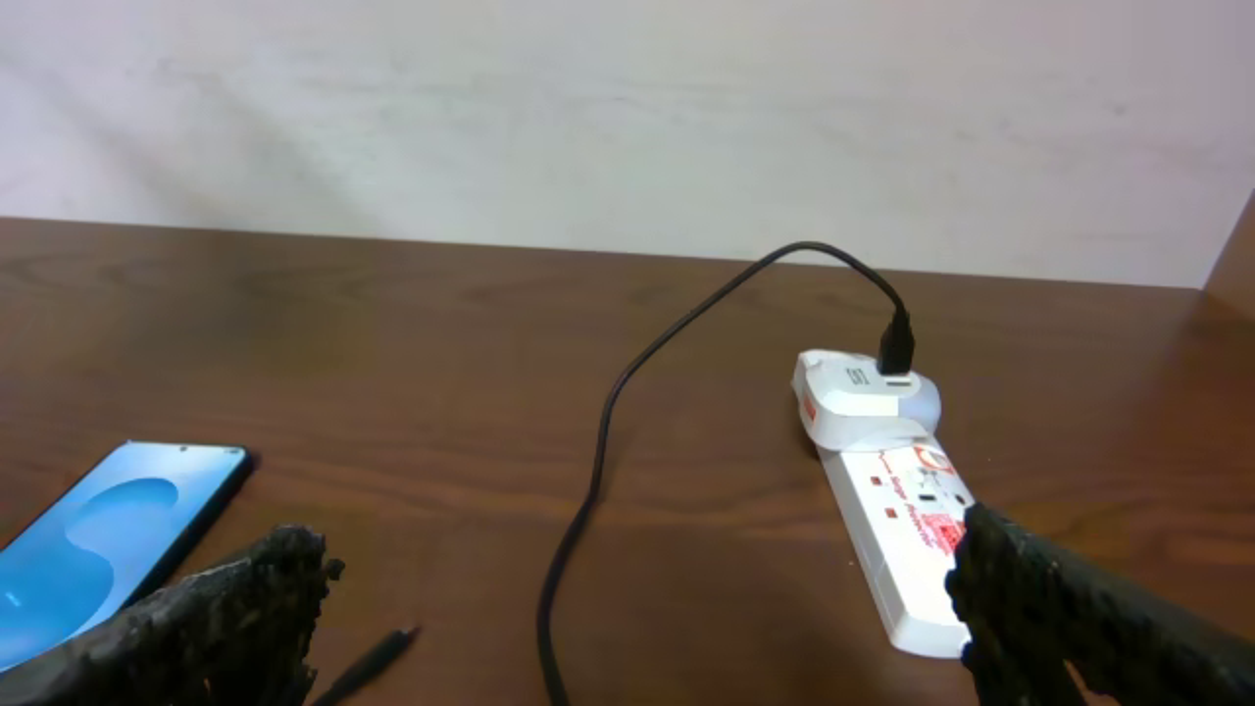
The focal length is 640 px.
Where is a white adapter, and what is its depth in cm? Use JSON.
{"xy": [869, 412], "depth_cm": 34.0}
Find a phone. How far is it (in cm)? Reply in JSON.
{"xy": [106, 542], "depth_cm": 27.9}
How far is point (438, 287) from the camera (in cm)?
52.4
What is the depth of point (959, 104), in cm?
54.5
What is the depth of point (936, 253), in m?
0.613
